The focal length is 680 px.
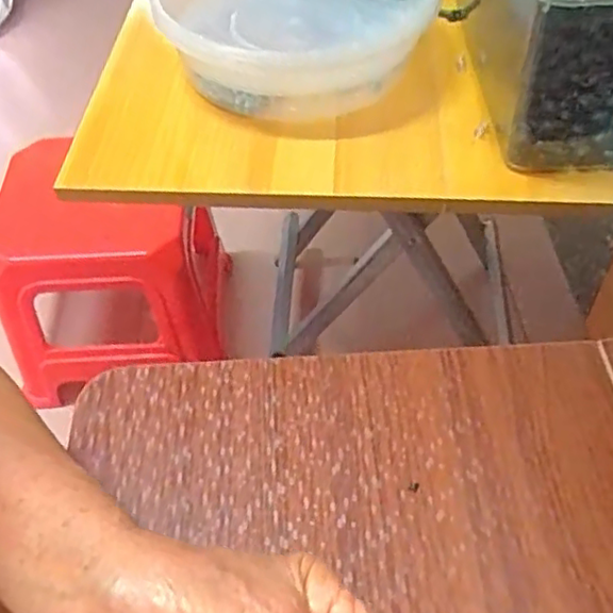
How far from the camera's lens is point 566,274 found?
3.999 ft

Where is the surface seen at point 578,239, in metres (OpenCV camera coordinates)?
(0.463, -0.111, 1.187)

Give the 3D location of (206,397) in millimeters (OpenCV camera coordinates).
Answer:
(-53, 49, 358)

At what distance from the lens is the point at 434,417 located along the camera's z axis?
1.139 ft

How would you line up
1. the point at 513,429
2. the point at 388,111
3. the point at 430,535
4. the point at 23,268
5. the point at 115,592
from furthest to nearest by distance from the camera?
the point at 23,268 > the point at 388,111 > the point at 513,429 > the point at 430,535 > the point at 115,592

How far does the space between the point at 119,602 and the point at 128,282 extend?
2.159 ft

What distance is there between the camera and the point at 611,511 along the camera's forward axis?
1.031ft

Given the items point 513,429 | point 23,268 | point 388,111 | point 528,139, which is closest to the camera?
point 513,429

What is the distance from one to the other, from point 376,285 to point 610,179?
0.527 metres

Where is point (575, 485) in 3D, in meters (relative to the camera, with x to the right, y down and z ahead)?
(0.127, 0.086, 0.322)

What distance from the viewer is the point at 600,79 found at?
556mm

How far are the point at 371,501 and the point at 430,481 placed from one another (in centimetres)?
3.0

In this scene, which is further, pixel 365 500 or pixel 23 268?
pixel 23 268

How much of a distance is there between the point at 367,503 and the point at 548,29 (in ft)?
1.464

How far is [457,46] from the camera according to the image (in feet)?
2.057

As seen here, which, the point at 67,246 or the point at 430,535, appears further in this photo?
the point at 67,246

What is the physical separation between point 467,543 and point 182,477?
0.451 feet

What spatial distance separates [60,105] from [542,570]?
1.750 metres

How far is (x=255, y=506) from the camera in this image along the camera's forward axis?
318 mm

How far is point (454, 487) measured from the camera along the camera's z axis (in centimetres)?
32.2

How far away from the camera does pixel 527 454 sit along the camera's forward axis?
332 mm

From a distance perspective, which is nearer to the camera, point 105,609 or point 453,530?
point 105,609

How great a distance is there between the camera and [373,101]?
583 millimetres
